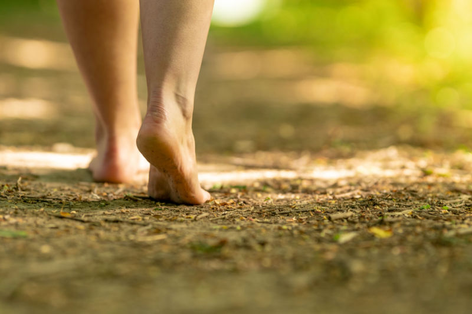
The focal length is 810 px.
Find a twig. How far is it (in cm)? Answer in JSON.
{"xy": [75, 219], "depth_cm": 126.0}
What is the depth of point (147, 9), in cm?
133.3
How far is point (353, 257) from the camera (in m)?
1.108
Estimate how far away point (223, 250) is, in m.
1.134
